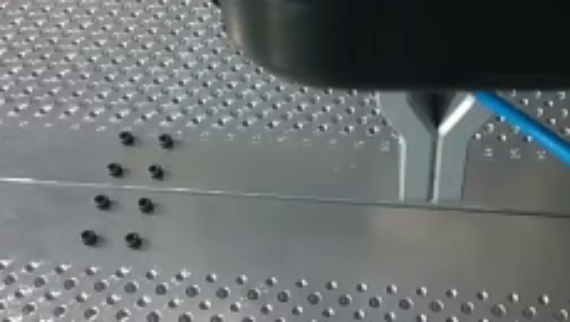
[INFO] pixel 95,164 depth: 58.1 centimeters
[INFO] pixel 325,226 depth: 52.9 centimeters
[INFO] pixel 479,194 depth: 53.7 centimeters
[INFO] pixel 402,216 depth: 53.0 centimeters
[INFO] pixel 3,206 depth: 56.2 centimeters
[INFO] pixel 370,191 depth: 54.6 centimeters
